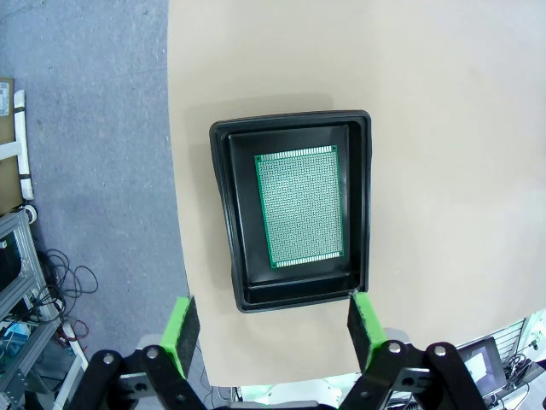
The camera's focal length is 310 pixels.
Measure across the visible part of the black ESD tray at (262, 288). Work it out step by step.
Actual span ≈ 13.0 cm
Opposite edges: (225, 217), (369, 201)
Span in pixels = √((369 − 225)² + (217 − 201)²) = 145 px
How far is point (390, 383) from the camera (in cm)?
7.5
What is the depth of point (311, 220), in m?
0.31
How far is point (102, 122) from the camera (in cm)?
103.7
